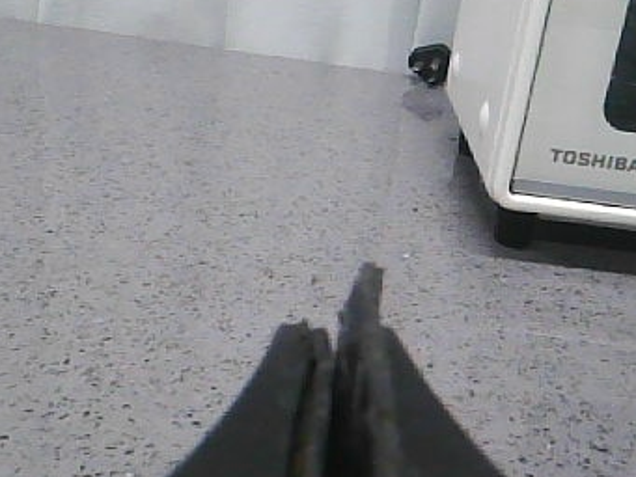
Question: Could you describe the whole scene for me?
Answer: A speckled grey surface fills most of the view, with dark, blurry gripper fingers reaching in from the bottom. On the right is part of a whitish appliance marked TOSHIBA, standing on dark feet. A pale wall or panel runs along the back, with a small black object near the appliance.

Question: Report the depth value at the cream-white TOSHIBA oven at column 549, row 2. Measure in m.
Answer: 0.379

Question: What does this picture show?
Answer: It shows a robot gripper's view over a speckled grey surface with part of a white TOSHIBA appliance at the right.

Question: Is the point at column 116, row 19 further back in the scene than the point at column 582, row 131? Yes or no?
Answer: Yes.

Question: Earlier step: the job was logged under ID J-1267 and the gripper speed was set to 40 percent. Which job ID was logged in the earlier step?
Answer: The job ID logged was J-1267.

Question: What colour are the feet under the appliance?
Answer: Black

